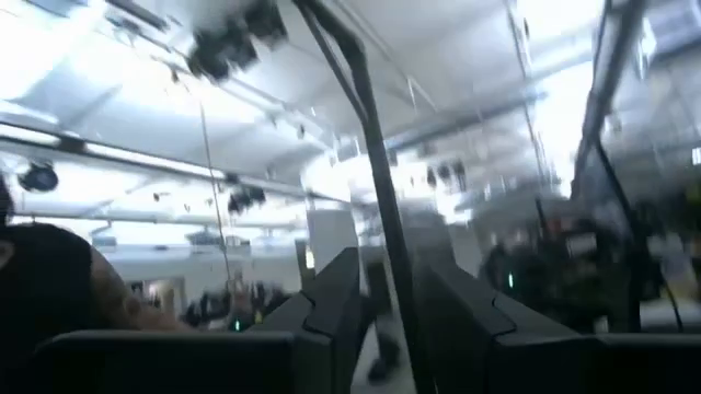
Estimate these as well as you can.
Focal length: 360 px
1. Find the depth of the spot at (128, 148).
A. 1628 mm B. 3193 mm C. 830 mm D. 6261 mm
B.
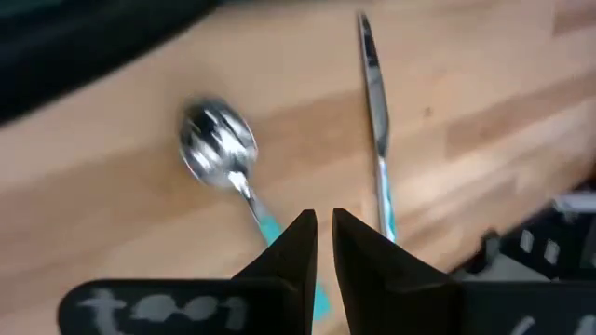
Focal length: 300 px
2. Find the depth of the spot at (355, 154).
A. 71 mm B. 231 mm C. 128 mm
B.
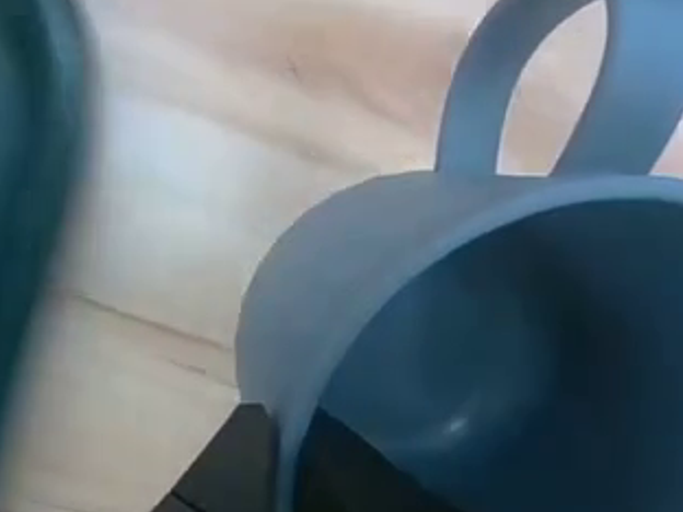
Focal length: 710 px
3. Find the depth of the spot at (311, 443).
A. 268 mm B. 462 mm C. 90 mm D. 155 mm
C.
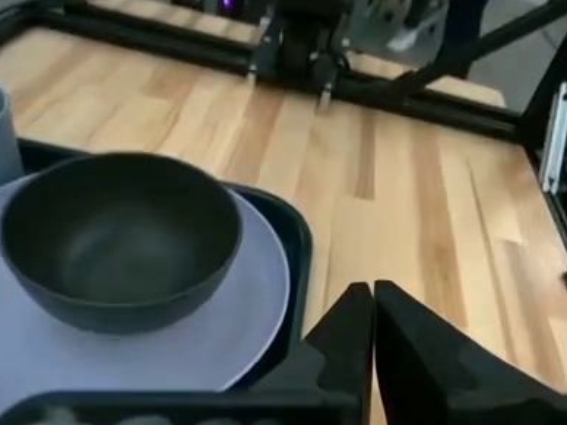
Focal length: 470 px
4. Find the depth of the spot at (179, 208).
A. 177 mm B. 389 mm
B.
